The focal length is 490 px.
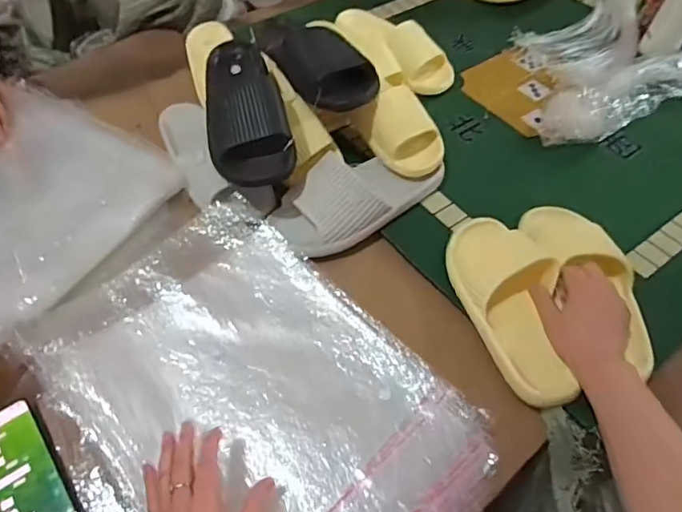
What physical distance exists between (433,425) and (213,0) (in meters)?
0.86

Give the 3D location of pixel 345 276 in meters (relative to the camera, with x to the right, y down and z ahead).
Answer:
(0.002, 0.031, 0.674)

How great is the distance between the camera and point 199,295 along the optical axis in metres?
0.59

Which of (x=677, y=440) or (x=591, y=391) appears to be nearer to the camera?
(x=677, y=440)

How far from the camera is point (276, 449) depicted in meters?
0.49

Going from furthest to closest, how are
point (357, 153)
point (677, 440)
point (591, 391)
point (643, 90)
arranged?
point (643, 90) > point (357, 153) > point (591, 391) > point (677, 440)

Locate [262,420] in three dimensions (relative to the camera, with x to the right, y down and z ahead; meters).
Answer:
(-0.087, 0.179, 0.508)

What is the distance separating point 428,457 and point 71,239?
49.4cm

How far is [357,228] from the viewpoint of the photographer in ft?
2.14

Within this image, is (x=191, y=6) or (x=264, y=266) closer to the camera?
(x=264, y=266)

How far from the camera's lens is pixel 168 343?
0.55 meters

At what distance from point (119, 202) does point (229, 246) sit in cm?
15.9

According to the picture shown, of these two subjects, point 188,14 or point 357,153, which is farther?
point 188,14

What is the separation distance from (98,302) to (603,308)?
1.865ft

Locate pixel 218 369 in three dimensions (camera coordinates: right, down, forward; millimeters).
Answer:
(-142, 132, 541)

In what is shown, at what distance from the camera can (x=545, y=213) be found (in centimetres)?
69.4

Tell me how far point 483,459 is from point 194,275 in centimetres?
39.9

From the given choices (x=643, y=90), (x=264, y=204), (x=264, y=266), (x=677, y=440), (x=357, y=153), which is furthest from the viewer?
(x=643, y=90)

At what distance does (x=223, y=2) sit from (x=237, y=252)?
60.4 cm

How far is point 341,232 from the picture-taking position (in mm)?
644

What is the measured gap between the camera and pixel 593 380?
0.50m

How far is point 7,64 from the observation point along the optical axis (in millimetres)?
1004

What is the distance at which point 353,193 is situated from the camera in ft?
2.16
